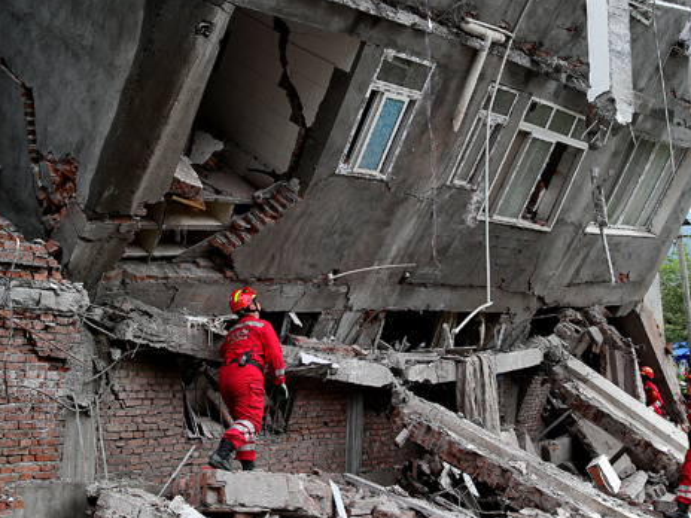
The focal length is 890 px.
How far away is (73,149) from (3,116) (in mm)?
1258

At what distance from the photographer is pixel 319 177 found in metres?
9.60

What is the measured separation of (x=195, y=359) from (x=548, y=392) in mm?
7864

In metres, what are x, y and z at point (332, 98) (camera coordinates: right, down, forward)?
(-0.14, -1.69, 9.27)

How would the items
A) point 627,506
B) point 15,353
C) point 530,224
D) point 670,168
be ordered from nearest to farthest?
point 15,353 → point 627,506 → point 530,224 → point 670,168

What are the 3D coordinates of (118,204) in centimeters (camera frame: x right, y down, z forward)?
(-207, -50, 793)

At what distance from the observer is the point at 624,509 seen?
9829 millimetres

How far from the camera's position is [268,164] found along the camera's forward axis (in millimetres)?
9868

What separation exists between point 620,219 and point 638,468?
4070mm

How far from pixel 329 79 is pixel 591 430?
8242 millimetres

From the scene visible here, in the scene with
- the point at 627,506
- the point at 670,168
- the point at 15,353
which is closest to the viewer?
the point at 15,353

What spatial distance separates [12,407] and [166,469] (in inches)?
87.0

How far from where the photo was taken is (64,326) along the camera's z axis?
7187 mm

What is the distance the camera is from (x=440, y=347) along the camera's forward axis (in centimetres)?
1321

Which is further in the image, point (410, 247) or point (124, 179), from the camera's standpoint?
point (410, 247)

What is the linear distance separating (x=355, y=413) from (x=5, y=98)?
18.0 feet

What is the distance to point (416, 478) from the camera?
429 inches

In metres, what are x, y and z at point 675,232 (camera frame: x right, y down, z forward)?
(6.02, -0.50, 16.70)

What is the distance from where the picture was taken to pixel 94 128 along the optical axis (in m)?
7.73

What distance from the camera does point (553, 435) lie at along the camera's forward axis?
15.1m

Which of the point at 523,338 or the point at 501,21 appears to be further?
the point at 523,338

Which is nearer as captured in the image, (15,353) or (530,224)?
(15,353)

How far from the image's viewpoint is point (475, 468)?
993 centimetres
